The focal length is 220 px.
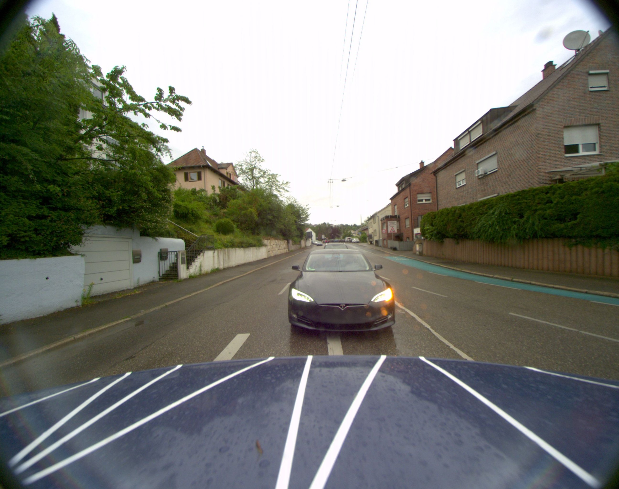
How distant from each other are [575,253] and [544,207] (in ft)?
7.38

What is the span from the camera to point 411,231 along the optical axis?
1152 inches

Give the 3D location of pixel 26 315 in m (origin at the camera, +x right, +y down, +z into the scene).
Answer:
(-6.76, 1.63, 5.18)

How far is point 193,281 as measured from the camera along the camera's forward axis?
431 inches

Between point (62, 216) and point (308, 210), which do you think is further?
point (308, 210)

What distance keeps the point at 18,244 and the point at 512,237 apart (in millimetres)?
18023

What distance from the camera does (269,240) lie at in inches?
1076

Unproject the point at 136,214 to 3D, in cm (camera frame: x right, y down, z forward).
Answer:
(-754, -139, 937)

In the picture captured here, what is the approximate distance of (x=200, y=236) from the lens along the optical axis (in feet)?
47.2

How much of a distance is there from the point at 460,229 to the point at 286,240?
29.6 m

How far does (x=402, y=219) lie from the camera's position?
106 ft

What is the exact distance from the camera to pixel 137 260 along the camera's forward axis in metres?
9.56

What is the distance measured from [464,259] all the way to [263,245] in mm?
17466

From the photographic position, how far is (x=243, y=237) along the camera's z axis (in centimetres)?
2110

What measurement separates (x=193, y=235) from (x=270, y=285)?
778 cm

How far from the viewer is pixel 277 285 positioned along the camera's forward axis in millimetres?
9292

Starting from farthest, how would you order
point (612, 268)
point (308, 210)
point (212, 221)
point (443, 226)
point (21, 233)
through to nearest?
point (308, 210) → point (212, 221) → point (443, 226) → point (612, 268) → point (21, 233)

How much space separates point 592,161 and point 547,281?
28.0 ft

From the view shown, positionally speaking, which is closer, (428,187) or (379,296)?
(379,296)

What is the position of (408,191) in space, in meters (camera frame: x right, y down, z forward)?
(13.31, -7.60, 29.71)

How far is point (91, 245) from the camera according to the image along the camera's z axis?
303 inches

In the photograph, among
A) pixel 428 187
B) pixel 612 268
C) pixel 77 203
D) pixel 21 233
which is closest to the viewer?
pixel 21 233

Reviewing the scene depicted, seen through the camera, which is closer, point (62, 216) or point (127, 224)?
point (62, 216)
